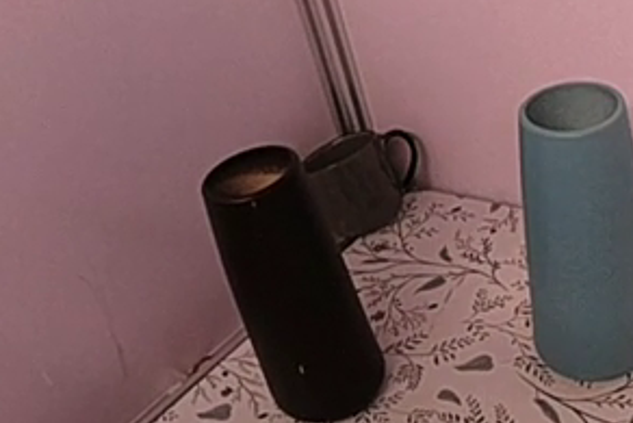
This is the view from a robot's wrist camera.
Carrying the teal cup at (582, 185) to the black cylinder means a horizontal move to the left in the frame.
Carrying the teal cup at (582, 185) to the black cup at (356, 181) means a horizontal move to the left in the frame.
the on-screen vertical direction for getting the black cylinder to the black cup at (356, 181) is up
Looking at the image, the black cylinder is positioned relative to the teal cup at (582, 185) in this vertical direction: down.
